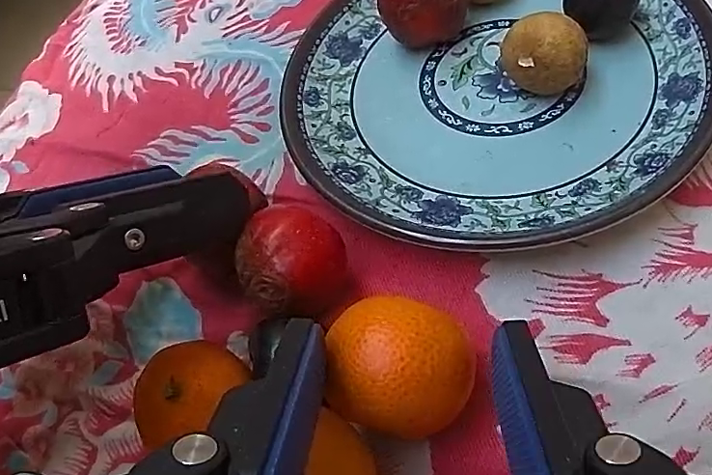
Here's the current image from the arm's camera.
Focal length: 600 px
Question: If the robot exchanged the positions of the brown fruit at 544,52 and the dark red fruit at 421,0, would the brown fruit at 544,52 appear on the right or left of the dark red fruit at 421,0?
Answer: Left

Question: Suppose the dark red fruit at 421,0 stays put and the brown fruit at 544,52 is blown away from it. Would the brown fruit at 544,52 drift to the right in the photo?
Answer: Yes

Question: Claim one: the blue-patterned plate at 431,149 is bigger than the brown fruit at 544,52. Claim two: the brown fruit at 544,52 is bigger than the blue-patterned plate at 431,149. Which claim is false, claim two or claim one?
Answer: Claim two

